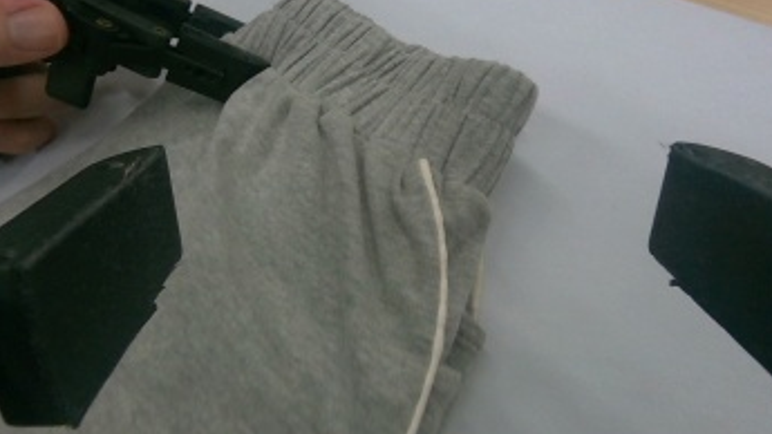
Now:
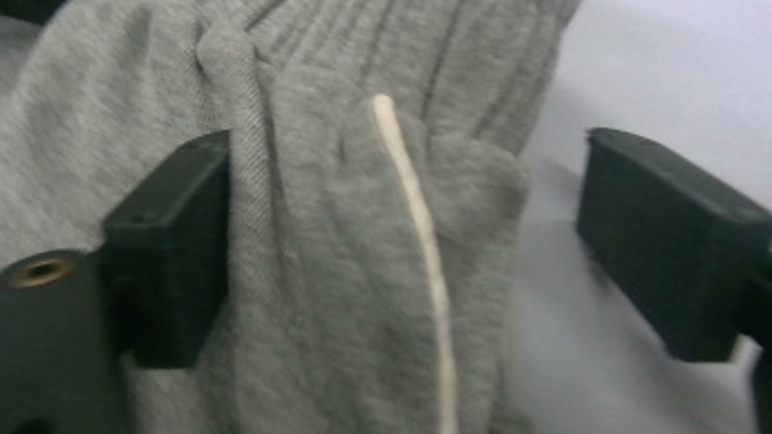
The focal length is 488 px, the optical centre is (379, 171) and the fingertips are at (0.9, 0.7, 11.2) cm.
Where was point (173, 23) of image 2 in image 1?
[305, 106]
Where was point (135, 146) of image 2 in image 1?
[279, 167]
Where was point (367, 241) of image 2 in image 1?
[412, 223]
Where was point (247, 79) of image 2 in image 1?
[348, 139]
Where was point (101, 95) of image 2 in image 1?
[259, 139]
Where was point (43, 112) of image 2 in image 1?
[222, 144]
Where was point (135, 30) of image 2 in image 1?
[281, 108]
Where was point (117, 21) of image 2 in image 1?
[270, 102]
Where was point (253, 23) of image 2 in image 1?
[353, 112]
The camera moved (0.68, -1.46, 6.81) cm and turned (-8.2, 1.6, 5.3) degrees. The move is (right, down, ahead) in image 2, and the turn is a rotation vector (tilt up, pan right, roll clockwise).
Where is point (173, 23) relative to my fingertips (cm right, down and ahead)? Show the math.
In image 1: (305, 106)
Lens distortion: small
Without the rotation = (305, 106) rotated by (8.2, -1.6, -5.3) degrees = (279, 41)
Parallax in x = 279 - 173 = 106 px
Pixels from centre = 279 - 379 = -100 px
Depth = (focal length * move right - pixels from centre * move ahead) / parallax = (488 * 0.68 - (-100) * 6.81) / 106 = (331.84 - (-681)) / 106 = 1012.84 / 106 = 9.6 cm
Right of the camera = (x - centre x) * depth / focal length = (173 - 379) * 9.6 / 488 = -4.1 cm
Down from the camera = (y - centre y) * depth / focal length = (23 - 171) * 9.6 / 488 = -2.9 cm
From the fingertips = (right, down, depth) - fingertips = (-4.1, -2.9, 9.6) - (0.9, 0.7, 11.2) = (-5.0, -3.6, -1.6) cm
Would the fingertips close on that exact spot? no
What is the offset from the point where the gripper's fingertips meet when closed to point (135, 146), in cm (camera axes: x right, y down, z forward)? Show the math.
In image 1: (279, 167)
Lens distortion: small
Without the rotation = (279, 167) rotated by (8.2, -1.6, -5.3) degrees = (260, 107)
Parallax in x = 260 - 135 = 125 px
Pixels from centre = 260 - 379 = -119 px
Depth = (focal length * move right - pixels from centre * move ahead) / parallax = (488 * 0.68 - (-119) * 6.81) / 125 = (331.84 - (-810.39)) / 125 = 1142.23 / 125 = 9.1 cm
Right of the camera = (x - centre x) * depth / focal length = (135 - 379) * 9.1 / 488 = -4.5 cm
Down from the camera = (y - centre y) * depth / focal length = (146 - 171) * 9.1 / 488 = -0.5 cm
From the fingertips = (right, down, depth) - fingertips = (-4.5, -0.5, 9.1) - (0.9, 0.7, 11.2) = (-5.4, -1.2, -2.1) cm
Would the fingertips close on that exact spot? no
